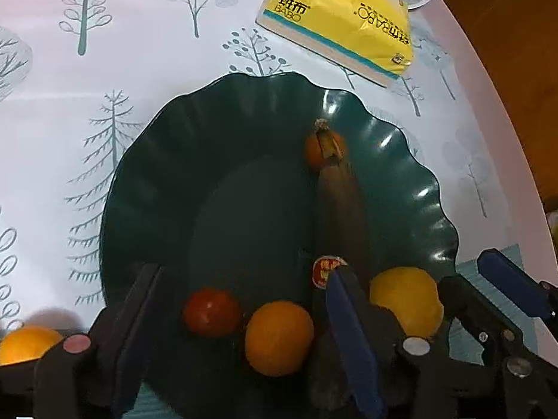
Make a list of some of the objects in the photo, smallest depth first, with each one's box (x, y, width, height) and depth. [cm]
orange fruit: [245, 300, 69, 77]; 16.2 cm
red tomato: [183, 287, 59, 51]; 16.9 cm
yellow lemon: [370, 267, 74, 71]; 18.5 cm
dark brown banana: [308, 119, 62, 291]; 19.7 cm
orange fruit: [304, 120, 43, 53]; 22.9 cm

